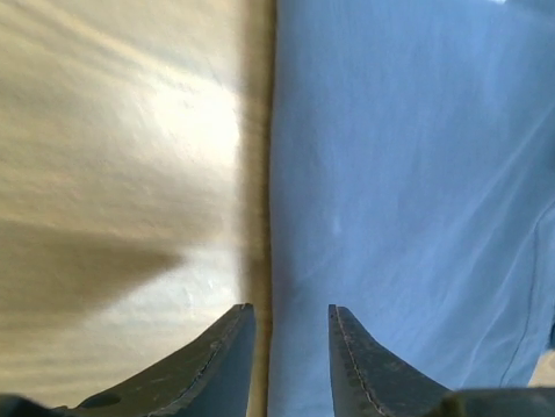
Centering the tool tip on the blue cloth at 440,159 calls for a sideways translation of 6 centimetres to the right.
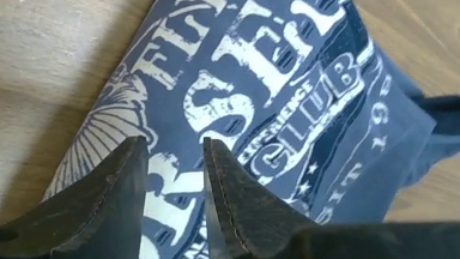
Centering the tool tip on the cloth at 252,54 calls for a sideways translation of 3 centimetres to the right.
